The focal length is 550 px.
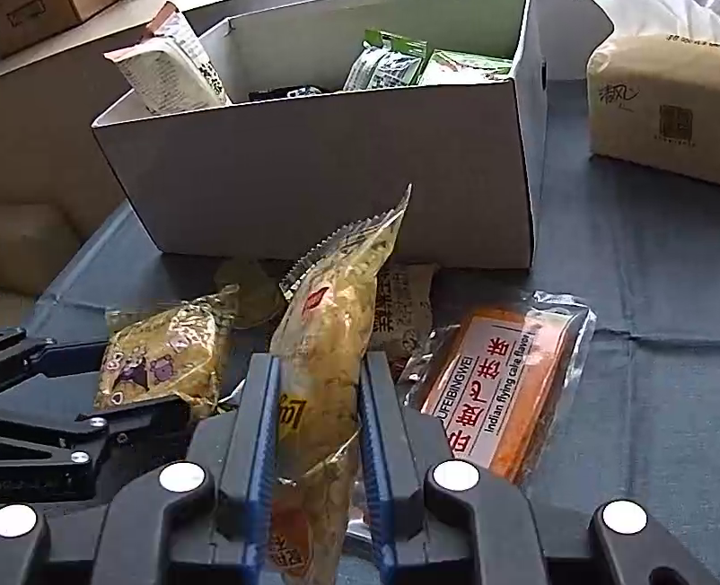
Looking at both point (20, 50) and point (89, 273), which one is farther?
point (20, 50)

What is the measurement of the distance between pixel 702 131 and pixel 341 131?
0.232m

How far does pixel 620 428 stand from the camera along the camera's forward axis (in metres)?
0.228

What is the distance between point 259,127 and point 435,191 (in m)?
0.105

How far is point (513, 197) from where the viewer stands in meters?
0.279

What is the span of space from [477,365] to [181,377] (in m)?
0.141

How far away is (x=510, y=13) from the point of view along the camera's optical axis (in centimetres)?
38.4

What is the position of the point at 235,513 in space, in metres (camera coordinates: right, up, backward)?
(-0.017, -0.031, -0.072)

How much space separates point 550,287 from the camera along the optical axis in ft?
0.977

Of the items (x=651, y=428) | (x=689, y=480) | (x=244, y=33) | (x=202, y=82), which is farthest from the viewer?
(x=244, y=33)

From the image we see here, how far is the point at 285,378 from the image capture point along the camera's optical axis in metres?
0.110

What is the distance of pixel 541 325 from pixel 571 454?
2.75 inches

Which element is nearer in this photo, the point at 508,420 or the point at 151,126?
the point at 508,420

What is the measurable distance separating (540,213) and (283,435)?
0.280 meters

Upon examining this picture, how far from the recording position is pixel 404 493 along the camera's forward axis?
0.242 feet

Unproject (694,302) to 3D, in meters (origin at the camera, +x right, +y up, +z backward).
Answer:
(0.181, -0.010, -0.260)

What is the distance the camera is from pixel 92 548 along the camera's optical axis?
6.4cm

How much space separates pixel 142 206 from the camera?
1.266 ft

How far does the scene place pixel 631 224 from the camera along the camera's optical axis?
312mm

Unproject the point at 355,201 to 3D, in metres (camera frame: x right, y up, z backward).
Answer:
(-0.003, 0.052, -0.314)

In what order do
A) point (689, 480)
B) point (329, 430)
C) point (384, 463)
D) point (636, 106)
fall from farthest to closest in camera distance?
point (636, 106) > point (689, 480) > point (329, 430) > point (384, 463)

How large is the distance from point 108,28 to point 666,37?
63.8 centimetres

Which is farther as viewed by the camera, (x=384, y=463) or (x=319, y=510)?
(x=319, y=510)
